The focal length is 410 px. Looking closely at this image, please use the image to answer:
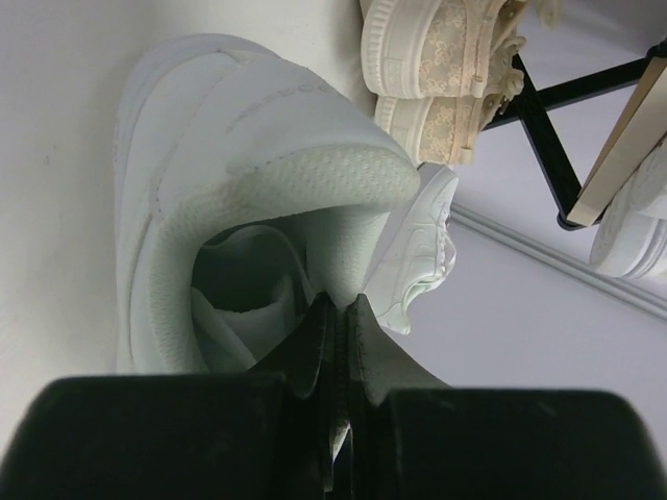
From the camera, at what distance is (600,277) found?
789mm

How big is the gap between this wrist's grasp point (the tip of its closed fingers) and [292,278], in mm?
20

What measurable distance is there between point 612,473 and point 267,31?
280 mm

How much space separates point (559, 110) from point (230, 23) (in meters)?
0.531

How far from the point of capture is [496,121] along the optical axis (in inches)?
18.32

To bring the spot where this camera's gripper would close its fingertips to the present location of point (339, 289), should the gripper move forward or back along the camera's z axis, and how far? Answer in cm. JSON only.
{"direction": "back", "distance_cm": 2.1}

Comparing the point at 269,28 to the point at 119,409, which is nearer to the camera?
the point at 119,409

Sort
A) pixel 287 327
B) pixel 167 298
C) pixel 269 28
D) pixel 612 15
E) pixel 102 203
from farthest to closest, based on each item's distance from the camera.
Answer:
pixel 612 15 → pixel 269 28 → pixel 102 203 → pixel 287 327 → pixel 167 298

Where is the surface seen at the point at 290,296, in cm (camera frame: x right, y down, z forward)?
(-1.7, 1.6, 14.7)

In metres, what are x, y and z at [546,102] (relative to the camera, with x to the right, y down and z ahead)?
(0.235, -0.168, 0.457)

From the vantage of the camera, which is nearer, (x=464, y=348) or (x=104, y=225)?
(x=104, y=225)

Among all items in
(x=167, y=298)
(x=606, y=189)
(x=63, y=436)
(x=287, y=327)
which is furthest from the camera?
(x=606, y=189)

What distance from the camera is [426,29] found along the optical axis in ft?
0.878

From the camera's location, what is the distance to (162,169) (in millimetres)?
106

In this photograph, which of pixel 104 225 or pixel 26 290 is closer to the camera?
pixel 26 290

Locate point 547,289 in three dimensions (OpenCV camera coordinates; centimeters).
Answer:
(42.1, 7.7, 81.6)

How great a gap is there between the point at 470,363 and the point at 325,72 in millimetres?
633

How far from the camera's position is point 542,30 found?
50.2 centimetres

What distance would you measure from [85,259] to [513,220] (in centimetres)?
79.7

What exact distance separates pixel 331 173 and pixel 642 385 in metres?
0.871

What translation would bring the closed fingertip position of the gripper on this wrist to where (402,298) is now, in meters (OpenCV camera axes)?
(0.086, 0.046, 0.404)

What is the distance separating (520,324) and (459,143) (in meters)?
0.568

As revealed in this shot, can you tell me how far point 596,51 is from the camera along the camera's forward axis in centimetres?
49.1

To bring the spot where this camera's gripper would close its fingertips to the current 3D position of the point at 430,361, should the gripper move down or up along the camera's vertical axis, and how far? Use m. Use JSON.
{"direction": "down", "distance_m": 0.196}

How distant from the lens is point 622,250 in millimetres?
289

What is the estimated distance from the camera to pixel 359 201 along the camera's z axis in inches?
3.68

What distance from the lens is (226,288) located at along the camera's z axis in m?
0.153
